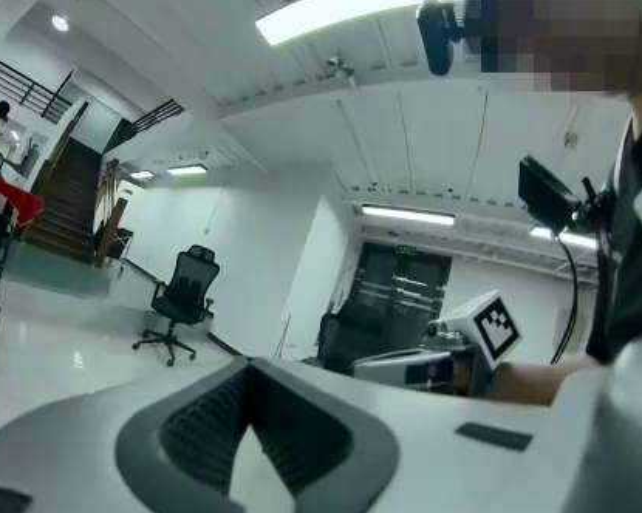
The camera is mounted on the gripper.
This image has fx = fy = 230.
The distance between the lens and the point at (x=317, y=326) is 12.7 ft.
The point at (x=99, y=142) sits 17.5 ft from the camera.
The point at (x=342, y=269) sits 15.6 ft from the camera.
The point at (x=437, y=244) has a depth from the camera of 15.3 ft.
The Euclidean distance from the point at (x=317, y=326) to the point at (x=437, y=244) measures 9.3 ft.
Measured in 3D, the distance from the point at (x=99, y=142) to the point at (x=342, y=269) is 30.0 ft.
Seen from the camera, the point at (x=368, y=110) lies at a depth of 6.9 ft.
The point at (x=51, y=342) is at a depth of 3.2 ft.
